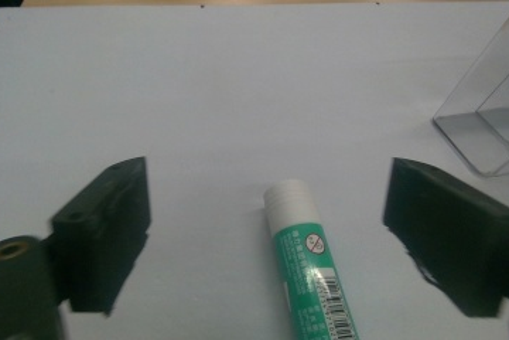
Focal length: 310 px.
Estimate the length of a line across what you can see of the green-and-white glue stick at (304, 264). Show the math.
Actual span ≈ 2.4 cm
Edge pixels: (280, 273), (331, 256)
Span in pixels = √((331 − 280)² + (273 − 256)²) = 54 px
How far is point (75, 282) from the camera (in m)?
0.069
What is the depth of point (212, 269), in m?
0.154
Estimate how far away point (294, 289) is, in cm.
13.3
